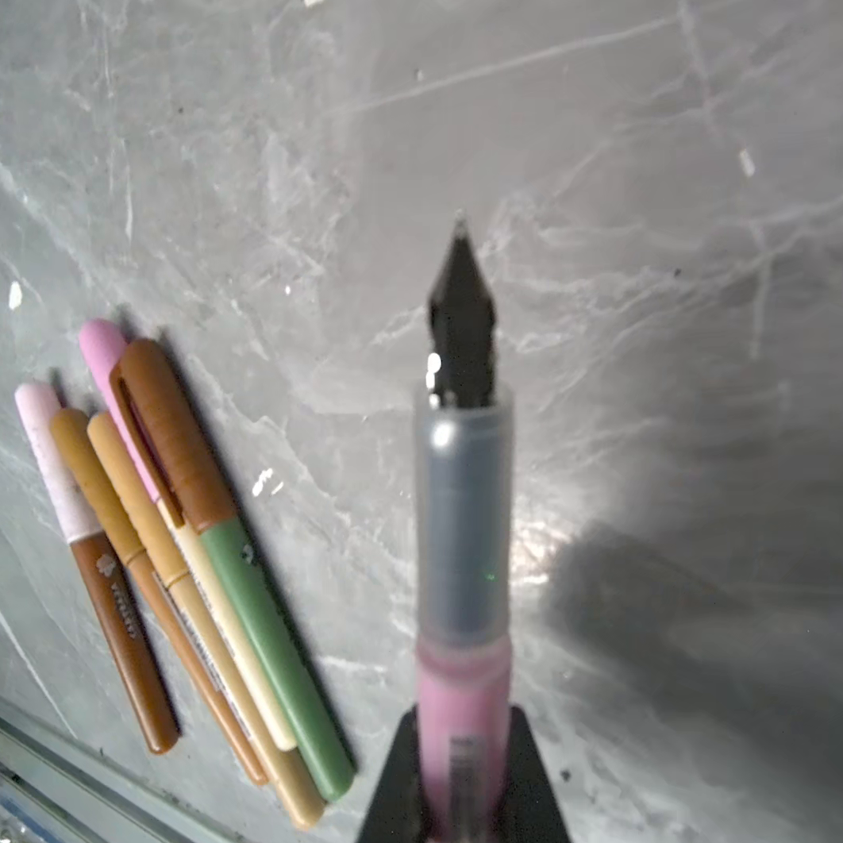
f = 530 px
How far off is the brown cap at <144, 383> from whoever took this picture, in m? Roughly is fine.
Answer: 0.16 metres
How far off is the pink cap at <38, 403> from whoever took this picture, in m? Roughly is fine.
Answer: 0.20 metres
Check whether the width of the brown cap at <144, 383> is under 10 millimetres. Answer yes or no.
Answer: no
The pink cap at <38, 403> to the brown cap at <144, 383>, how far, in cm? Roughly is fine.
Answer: 8 centimetres
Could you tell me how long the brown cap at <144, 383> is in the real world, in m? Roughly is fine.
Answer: 0.06 metres
